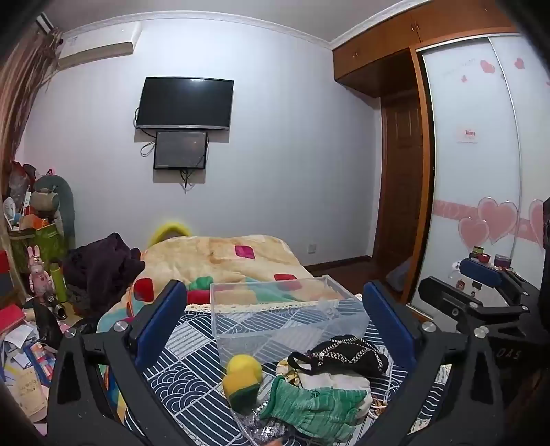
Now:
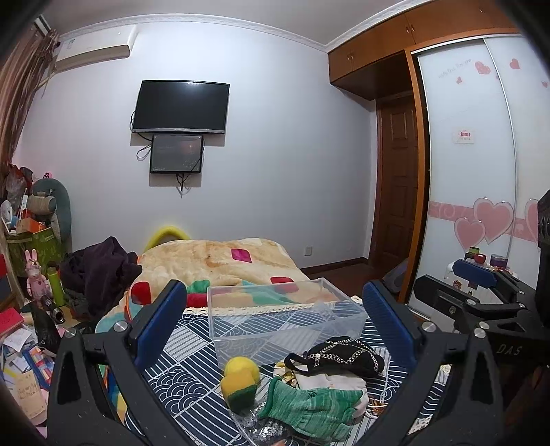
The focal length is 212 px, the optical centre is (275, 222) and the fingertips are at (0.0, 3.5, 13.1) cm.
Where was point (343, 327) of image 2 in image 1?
[347, 325]
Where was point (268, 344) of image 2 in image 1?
[271, 342]
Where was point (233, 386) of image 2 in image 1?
[235, 385]
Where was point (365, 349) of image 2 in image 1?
[369, 348]
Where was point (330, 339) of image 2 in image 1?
[334, 337]
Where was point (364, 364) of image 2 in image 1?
[368, 363]
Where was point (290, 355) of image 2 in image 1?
[293, 353]
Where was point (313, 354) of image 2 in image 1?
[317, 353]
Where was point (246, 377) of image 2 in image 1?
[248, 376]
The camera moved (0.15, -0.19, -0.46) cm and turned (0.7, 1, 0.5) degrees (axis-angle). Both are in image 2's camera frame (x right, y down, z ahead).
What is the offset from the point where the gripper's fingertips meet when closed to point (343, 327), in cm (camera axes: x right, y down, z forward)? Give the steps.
Same point in image 1: (347, 325)
Lens distortion: too large to triangulate
Estimated depth ≈ 29.9 cm
Right of the camera ≈ 11.1 cm
Down from the camera ≈ 17.1 cm
Offset = (right, down, depth) - fingertips = (11.1, 17.1, 29.9) - (0.0, 3.5, 13.1) = (11.1, 13.6, 16.8) cm
If I closed now, would that point be between the fingertips? no
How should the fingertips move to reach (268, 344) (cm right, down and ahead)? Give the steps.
Same point in image 1: (271, 342)
Lens distortion: too large to triangulate
Estimated depth ≈ 26.1 cm
Right of the camera ≈ -0.9 cm
Down from the camera ≈ 17.2 cm
Offset = (right, down, depth) - fingertips = (-0.9, 17.2, 26.1) - (0.0, 3.5, 13.1) = (-0.9, 13.7, 13.0) cm
If I closed now, would that point be between the fingertips? no
